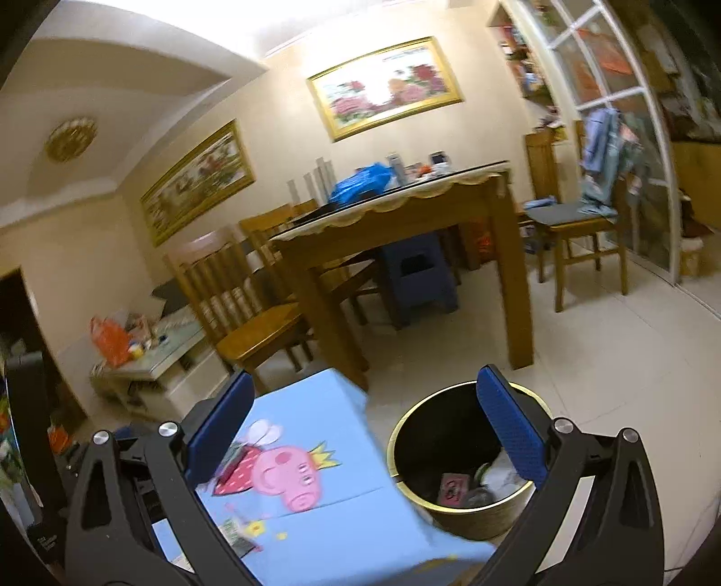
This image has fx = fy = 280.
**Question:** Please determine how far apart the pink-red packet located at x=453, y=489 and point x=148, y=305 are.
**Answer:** 3.81 m

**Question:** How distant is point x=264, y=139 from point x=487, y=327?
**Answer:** 2.36 m

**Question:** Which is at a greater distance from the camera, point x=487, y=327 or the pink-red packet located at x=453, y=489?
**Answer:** Point x=487, y=327

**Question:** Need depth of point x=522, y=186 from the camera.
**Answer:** 1.91 m

